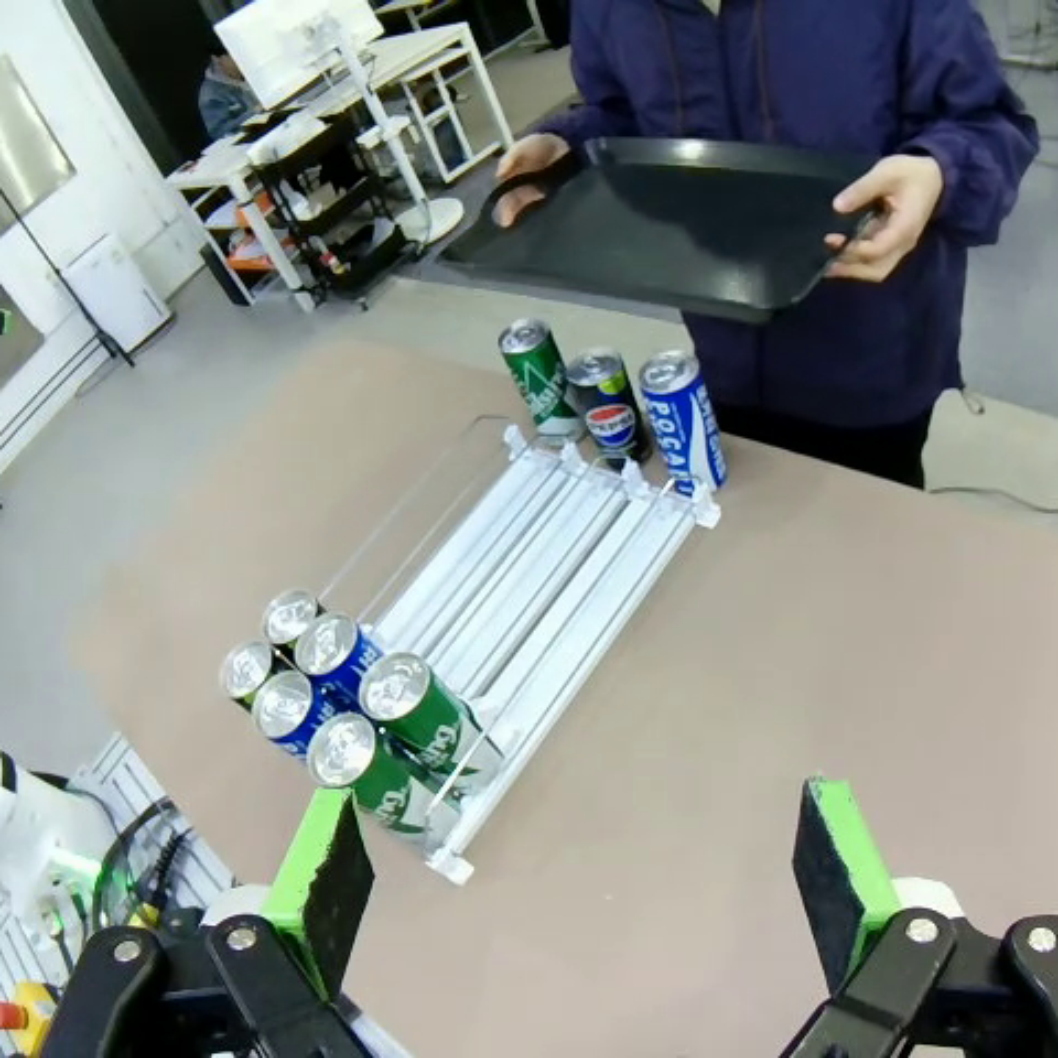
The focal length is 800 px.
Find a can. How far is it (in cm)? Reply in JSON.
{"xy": [673, 386], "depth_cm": 61.2}
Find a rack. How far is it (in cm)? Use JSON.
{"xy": [521, 552], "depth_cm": 78.7}
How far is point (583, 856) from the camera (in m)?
0.577
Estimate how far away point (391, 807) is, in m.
0.539
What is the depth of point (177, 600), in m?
0.987
